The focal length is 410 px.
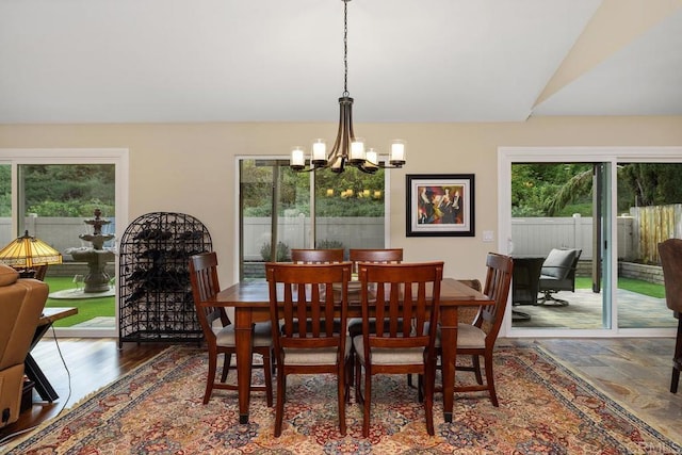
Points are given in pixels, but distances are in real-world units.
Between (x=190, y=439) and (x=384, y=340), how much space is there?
121 centimetres

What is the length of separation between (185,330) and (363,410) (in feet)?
7.70

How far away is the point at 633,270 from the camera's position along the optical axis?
14.3ft

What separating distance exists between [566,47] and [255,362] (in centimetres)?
363

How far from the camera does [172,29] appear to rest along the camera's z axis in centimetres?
313

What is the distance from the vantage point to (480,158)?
14.1ft

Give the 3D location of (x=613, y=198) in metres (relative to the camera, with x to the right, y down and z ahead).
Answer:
(2.85, -0.30, 4.32)

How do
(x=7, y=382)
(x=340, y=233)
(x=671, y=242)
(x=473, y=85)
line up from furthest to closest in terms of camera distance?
1. (x=340, y=233)
2. (x=473, y=85)
3. (x=671, y=242)
4. (x=7, y=382)

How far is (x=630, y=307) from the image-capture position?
14.4 ft

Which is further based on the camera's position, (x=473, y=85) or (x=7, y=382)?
(x=473, y=85)

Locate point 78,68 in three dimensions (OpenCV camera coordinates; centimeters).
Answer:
(-227, -137, 356)

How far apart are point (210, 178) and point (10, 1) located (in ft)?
6.68

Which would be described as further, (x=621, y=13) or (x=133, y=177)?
(x=133, y=177)

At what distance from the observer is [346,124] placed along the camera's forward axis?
2695mm

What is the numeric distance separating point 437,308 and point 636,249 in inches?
132

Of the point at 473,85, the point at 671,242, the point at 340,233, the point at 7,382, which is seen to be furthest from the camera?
the point at 340,233

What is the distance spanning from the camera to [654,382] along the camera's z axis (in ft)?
10.1

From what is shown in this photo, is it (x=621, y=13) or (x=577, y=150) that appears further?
(x=577, y=150)

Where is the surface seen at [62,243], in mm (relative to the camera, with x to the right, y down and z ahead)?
(-2940, 169, 4344)

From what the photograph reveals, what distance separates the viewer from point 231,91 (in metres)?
3.82

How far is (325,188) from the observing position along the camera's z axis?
14.6 ft

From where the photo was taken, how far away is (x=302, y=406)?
8.82ft

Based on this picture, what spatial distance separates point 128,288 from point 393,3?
12.0 feet
